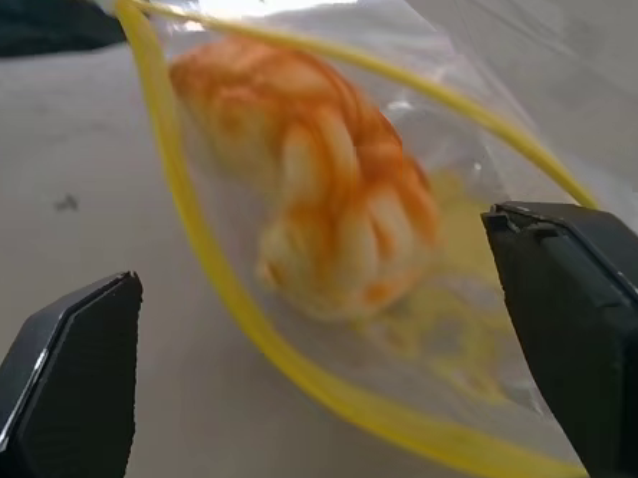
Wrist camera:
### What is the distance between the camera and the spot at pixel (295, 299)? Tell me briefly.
14.9 centimeters from the camera.

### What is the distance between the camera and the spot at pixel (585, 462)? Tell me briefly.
7.5 centimeters from the camera.

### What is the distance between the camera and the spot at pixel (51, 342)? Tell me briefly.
7.2 centimeters from the camera.

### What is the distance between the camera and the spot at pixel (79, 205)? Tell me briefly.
20.3 centimeters from the camera.

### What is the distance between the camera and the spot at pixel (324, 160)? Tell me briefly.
13.6 centimeters from the camera.

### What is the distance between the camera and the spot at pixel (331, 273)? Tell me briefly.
14.0 centimeters from the camera.

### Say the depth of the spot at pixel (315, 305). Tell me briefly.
The spot at pixel (315, 305) sits about 14.7 centimeters away.

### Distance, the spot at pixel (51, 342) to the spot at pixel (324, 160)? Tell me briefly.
Roughly 8.1 centimeters in a straight line.

